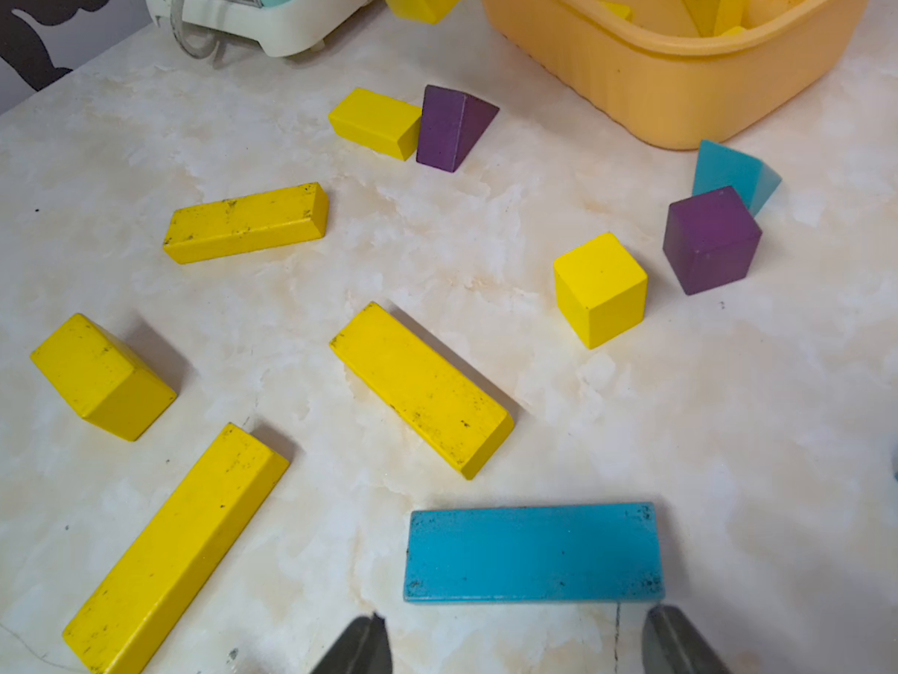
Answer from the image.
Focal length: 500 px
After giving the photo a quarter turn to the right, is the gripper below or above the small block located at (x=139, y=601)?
Below.
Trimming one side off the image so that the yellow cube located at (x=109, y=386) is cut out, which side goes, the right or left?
Left.
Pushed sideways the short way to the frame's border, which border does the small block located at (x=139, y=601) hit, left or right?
Left.
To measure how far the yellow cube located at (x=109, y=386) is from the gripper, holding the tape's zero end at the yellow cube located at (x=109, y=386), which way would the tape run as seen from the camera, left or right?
Right.
